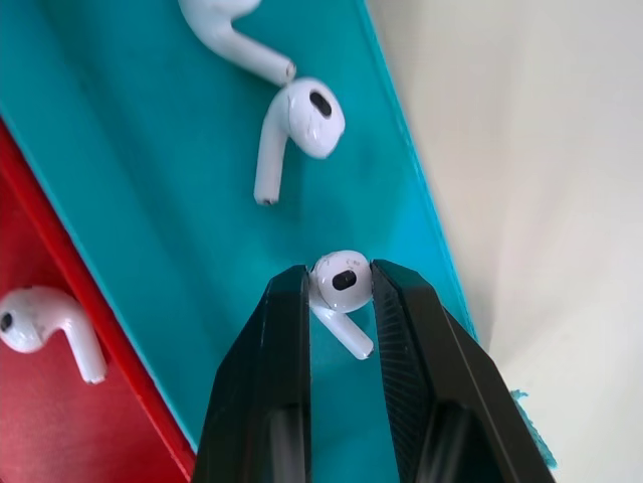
How much more distant than the spot at pixel (135, 100) is the spot at pixel (436, 214)?
0.023 m
how far is it the spot at pixel (229, 55) to the spot at pixel (192, 254)
0.054 m
Depth estimate for the spot at pixel (257, 75), please.
0.103 m
Relative to the camera, is the spot at pixel (514, 344) nearer than the spot at pixel (192, 254)? (yes/no)
no
what is distance between the spot at pixel (415, 130) and the spot at pixel (257, 75)
0.049 m
If you measured straight from the spot at pixel (436, 214) to the spot at pixel (514, 344) with a ruler, what would you get?
0.064 m
please estimate depth for the spot at pixel (229, 55)
0.097 m
How far back from the lens is the spot at pixel (415, 130)?
0.119 m
